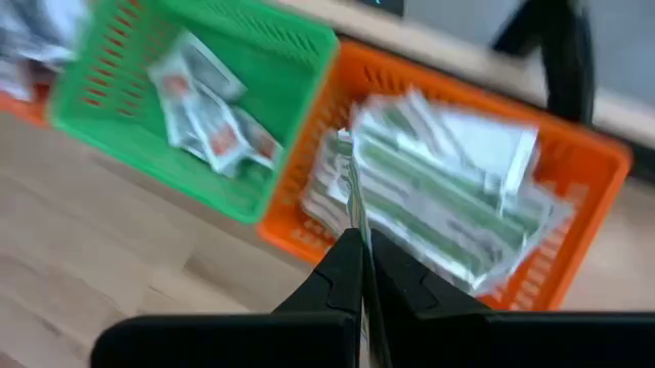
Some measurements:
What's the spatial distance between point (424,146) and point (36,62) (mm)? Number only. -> 258
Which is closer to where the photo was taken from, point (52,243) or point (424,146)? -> point (424,146)
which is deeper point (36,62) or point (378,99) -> point (36,62)
